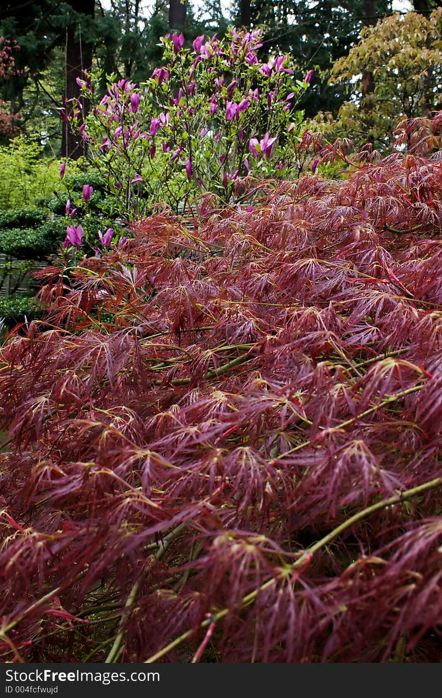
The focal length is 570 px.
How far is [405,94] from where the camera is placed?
7953mm

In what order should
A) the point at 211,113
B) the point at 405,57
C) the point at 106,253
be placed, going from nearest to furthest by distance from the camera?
the point at 106,253 < the point at 211,113 < the point at 405,57

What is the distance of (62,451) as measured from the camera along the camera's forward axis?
2.09 metres

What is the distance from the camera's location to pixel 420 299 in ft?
6.11

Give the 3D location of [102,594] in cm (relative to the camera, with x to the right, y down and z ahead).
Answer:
(-46, 96, 223)

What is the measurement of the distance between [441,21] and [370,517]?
26.6 feet

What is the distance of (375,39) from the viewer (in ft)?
25.1

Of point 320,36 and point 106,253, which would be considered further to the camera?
point 320,36

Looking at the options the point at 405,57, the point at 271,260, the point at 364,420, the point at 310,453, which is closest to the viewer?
the point at 310,453

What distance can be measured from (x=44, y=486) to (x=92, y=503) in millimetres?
415

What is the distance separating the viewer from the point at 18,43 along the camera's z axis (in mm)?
12992

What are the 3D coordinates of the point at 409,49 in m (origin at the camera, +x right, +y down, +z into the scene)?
(2.37, -3.76, 7.19)

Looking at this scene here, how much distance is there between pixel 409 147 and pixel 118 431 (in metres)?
2.70

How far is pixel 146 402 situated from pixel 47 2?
1446cm

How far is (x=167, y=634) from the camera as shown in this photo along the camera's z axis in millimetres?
1161

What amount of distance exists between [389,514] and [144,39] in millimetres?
14065

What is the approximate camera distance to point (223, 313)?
2037 mm

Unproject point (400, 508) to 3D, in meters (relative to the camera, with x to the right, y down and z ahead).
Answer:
(0.43, 0.39, 1.39)

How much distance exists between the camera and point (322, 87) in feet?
47.2

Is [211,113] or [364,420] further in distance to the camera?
[211,113]

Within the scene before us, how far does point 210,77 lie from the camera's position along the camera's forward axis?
192 inches

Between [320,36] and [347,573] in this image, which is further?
[320,36]

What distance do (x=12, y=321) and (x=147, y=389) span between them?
570cm
